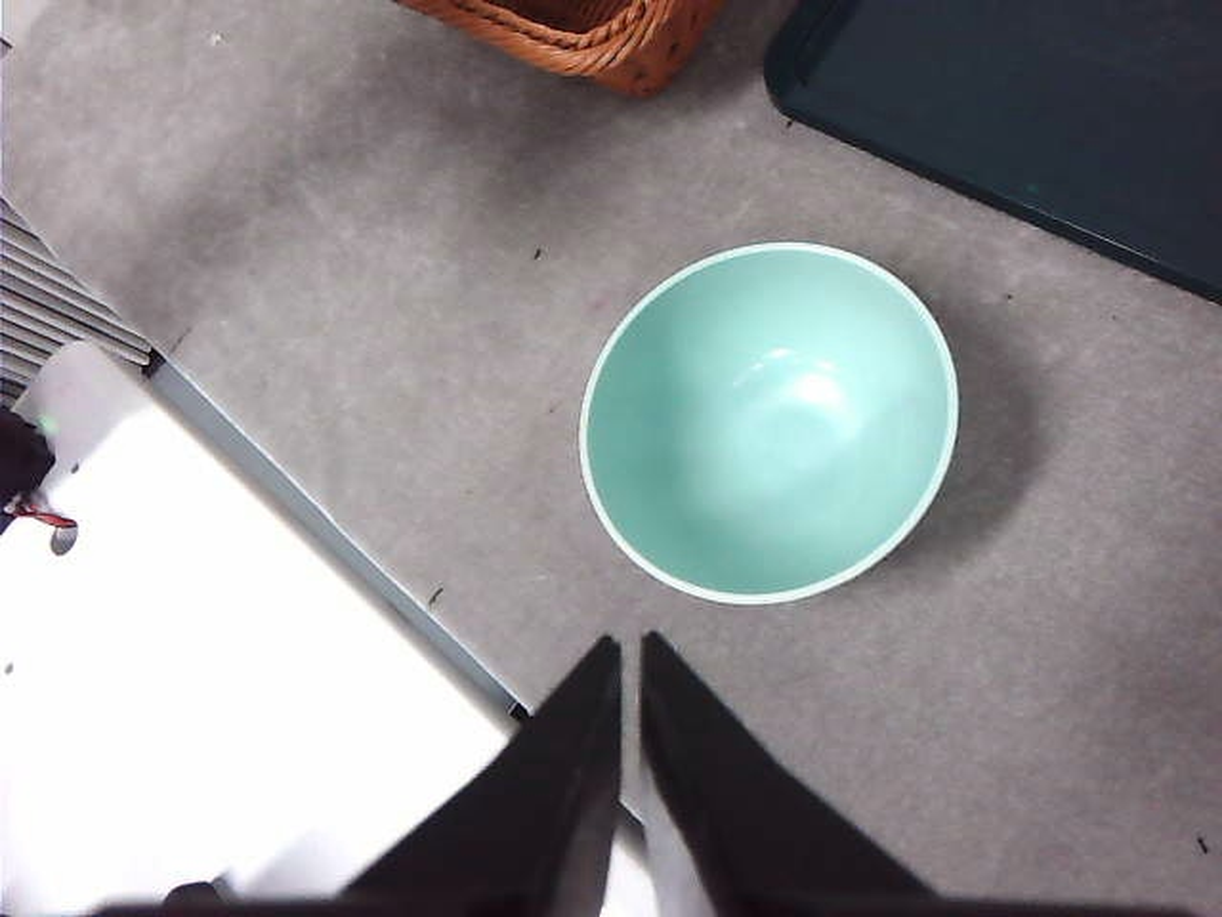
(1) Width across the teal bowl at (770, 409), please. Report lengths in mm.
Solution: 113 millimeters
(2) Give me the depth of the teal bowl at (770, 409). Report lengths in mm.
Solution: 317 millimeters
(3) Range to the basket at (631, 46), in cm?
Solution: 32.9 centimeters
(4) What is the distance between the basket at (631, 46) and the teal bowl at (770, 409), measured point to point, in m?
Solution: 0.148 meters
